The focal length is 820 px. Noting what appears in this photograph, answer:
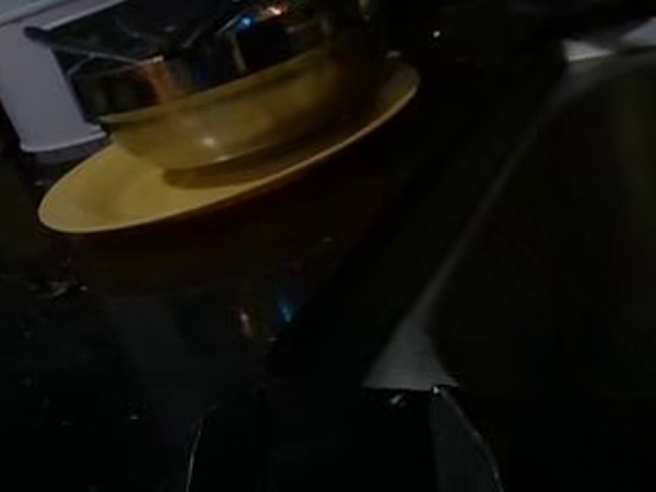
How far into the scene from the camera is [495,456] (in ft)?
0.29

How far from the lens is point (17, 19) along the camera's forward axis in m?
0.56

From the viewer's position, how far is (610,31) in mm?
530

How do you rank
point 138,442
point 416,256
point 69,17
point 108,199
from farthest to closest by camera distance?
point 69,17
point 108,199
point 416,256
point 138,442

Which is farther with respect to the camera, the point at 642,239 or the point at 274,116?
the point at 642,239

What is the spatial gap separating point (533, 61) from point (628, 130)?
0.227 ft

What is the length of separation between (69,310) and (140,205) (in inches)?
4.42

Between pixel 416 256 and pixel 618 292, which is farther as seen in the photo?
pixel 618 292

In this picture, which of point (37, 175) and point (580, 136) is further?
point (37, 175)

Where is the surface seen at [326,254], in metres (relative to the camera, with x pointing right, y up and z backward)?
(-0.001, -0.003, -0.302)

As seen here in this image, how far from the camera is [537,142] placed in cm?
45.1

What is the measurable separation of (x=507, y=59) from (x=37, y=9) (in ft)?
1.03

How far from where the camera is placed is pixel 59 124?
596 mm

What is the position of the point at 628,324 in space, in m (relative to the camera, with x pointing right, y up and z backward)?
(0.186, -0.050, -0.522)

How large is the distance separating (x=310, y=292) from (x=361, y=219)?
58mm

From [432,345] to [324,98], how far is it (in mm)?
150

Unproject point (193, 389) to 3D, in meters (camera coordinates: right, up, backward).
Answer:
(-0.040, -0.042, -0.239)

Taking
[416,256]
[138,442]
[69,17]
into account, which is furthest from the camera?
[69,17]

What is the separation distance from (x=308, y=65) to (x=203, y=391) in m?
0.19

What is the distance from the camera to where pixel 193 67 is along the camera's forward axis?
0.37 metres

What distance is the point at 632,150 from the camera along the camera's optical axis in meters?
0.50

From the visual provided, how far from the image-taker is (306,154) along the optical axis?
398 mm

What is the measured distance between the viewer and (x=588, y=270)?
18.97 inches
